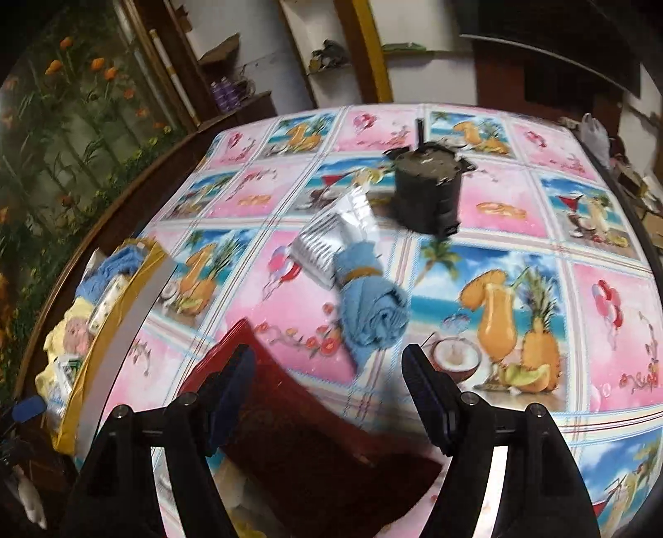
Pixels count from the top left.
How much distance separates the camera from the spot at (418, 106)?
[A] 350mm [B] 621mm
A

Can you tell me which is farther away, the spot at (405, 79) or the spot at (475, 305)?
[A] the spot at (475, 305) [B] the spot at (405, 79)
B

Please report the distance between the lens and the spot at (238, 85).
[A] 7993mm [B] 4157mm [C] 2162mm [D] 1124mm
D

Which has the larger depth value, the spot at (226, 218) or the spot at (415, 449)?
[A] the spot at (415, 449) [B] the spot at (226, 218)
B

What's the depth to the spot at (217, 389)?
[A] 157mm [B] 78mm [C] 111mm
B

The spot at (475, 305) is how far from the spot at (418, 106)?
[A] 186mm [B] 1589mm [C] 778mm [D] 381mm
D

Let me check the distance from the spot at (405, 79) to the spot at (415, 449).
[A] 895mm [B] 1525mm
B

